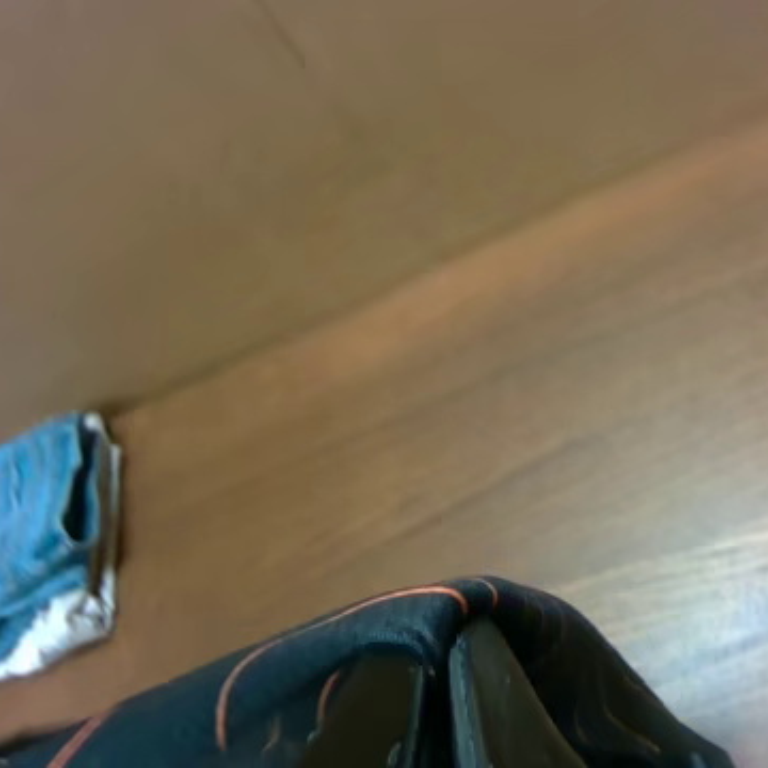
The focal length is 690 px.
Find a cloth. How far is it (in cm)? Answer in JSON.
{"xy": [22, 504], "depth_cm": 77.0}
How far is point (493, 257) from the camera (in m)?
0.734
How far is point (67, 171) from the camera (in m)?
0.582
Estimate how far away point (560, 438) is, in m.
0.608
